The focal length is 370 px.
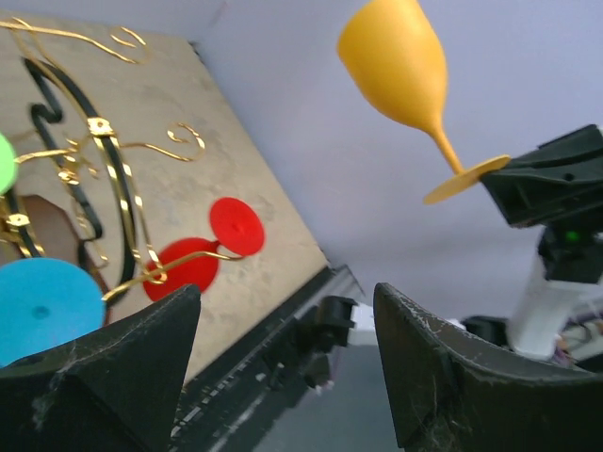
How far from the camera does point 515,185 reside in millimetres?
333

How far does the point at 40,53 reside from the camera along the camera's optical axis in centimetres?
60.7

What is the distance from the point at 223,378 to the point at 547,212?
0.520 meters

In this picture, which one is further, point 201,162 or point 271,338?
point 201,162

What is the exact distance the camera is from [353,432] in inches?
29.31

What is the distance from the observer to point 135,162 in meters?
0.670

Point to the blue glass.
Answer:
(42, 305)

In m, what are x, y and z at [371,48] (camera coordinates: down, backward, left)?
(-0.152, -0.305, -0.055)

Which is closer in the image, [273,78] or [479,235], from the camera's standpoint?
[479,235]

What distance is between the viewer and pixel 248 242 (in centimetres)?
41.0

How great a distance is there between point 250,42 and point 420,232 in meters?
0.642

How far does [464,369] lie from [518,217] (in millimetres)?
344

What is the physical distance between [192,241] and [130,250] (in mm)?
134

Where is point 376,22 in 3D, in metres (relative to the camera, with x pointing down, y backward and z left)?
(-0.171, -0.300, -0.058)

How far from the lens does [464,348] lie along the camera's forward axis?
81 millimetres

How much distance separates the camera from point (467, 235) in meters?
0.806

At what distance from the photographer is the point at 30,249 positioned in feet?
1.522

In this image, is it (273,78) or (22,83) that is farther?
(273,78)
